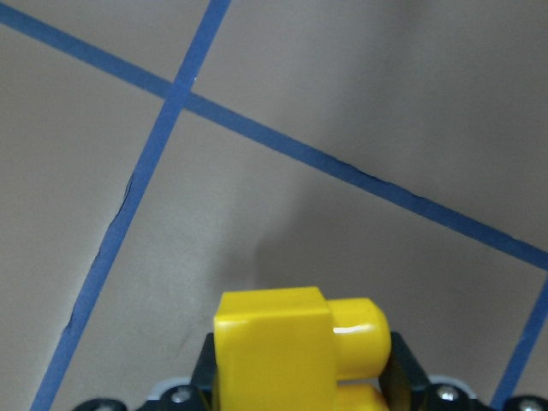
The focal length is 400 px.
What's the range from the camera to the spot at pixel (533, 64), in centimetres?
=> 22.3 centimetres
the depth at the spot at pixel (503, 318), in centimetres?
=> 22.6 centimetres
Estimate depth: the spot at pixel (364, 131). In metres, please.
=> 0.221 metres
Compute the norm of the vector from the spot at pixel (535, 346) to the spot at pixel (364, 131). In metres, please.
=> 0.158 metres
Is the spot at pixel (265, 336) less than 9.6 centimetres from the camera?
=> no
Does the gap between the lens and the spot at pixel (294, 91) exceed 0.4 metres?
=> no
